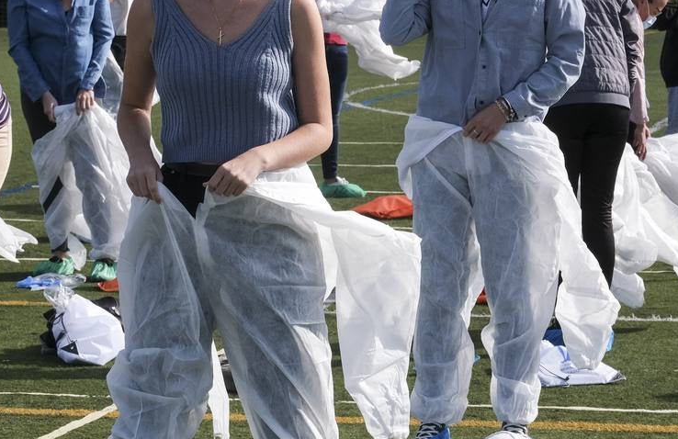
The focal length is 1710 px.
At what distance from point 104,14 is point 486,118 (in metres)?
4.49

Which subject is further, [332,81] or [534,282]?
[332,81]

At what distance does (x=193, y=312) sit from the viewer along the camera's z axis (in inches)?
161

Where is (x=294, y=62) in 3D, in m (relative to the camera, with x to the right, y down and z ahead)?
(-0.11, -0.38, 4.13)

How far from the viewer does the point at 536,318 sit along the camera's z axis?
5679 mm

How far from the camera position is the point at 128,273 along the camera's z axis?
4163mm

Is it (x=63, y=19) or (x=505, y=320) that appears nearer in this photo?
(x=505, y=320)

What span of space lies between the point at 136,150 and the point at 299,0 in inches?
21.2

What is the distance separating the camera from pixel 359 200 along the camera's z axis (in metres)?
13.0

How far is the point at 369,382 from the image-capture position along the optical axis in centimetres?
449

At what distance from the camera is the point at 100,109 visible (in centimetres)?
948

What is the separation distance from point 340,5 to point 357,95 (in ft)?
32.7

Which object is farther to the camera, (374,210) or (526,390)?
(374,210)

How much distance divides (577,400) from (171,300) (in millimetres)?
3038

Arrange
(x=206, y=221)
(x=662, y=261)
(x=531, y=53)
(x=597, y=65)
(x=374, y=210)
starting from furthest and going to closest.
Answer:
(x=374, y=210)
(x=662, y=261)
(x=597, y=65)
(x=531, y=53)
(x=206, y=221)

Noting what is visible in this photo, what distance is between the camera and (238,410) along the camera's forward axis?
22.1 feet

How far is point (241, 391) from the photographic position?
13.6ft

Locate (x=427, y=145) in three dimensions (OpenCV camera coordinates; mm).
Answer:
(292, -244, 5644)

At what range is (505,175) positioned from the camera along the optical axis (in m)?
5.60

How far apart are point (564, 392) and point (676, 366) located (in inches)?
30.1

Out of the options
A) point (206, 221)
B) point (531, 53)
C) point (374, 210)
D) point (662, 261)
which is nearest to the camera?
point (206, 221)

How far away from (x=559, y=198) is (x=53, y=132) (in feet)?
14.5

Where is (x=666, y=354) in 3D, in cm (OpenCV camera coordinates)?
(147, 61, 773)
